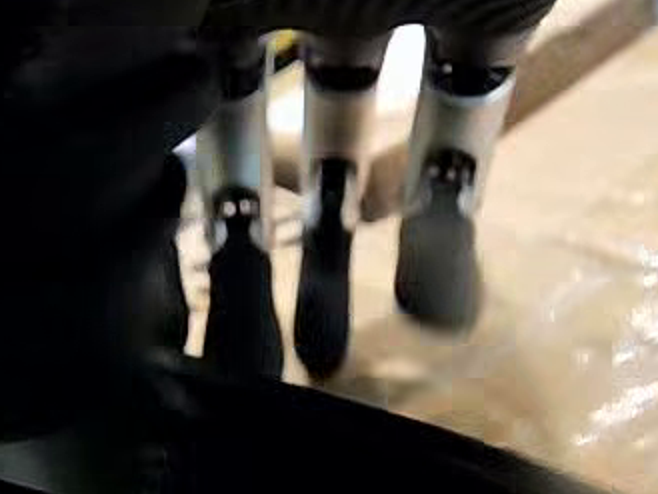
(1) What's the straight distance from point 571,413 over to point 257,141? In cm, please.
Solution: The direct distance between point 571,413 and point 257,141 works out to 10.4cm.
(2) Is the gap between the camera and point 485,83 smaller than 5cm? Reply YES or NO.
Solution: NO
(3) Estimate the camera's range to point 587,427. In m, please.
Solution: The camera is separated from point 587,427 by 0.156m.
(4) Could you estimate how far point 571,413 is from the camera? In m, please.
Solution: Point 571,413 lies at roughly 0.160m from the camera.
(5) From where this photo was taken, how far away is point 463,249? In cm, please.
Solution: Point 463,249 appears at a camera distance of 12.7cm.
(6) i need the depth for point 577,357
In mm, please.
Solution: Measured from the camera, point 577,357 is 170mm away.
